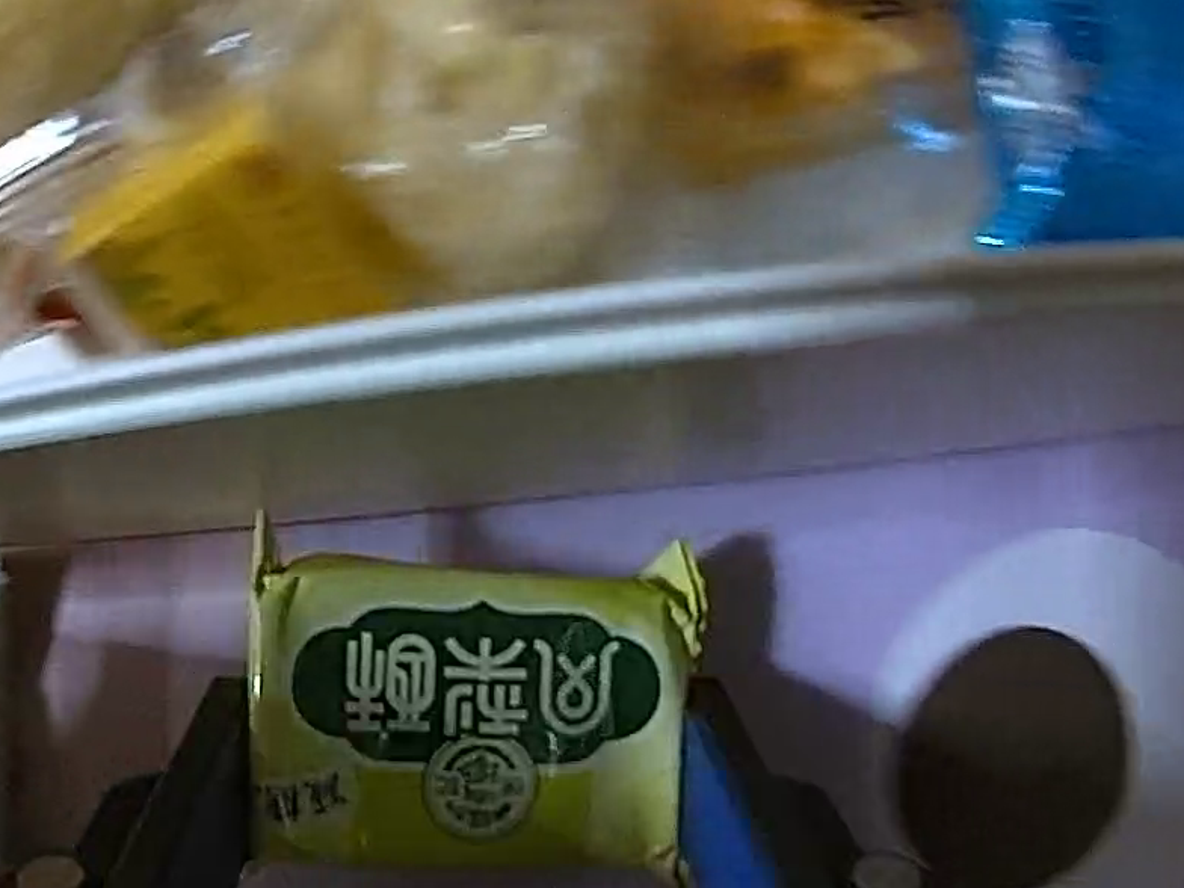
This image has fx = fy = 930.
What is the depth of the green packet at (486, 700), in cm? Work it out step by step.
Real size ≈ 5.1 cm
Edges: (251, 687), (681, 711)
Size in pixels = √((681 − 251)² + (711 − 687)²) = 431 px
Depth = focal length × real size ÷ size in pixels = 930 × 5.1 ÷ 431 = 11.0 cm
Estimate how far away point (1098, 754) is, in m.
0.104
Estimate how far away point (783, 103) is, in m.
0.092
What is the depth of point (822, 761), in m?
0.115
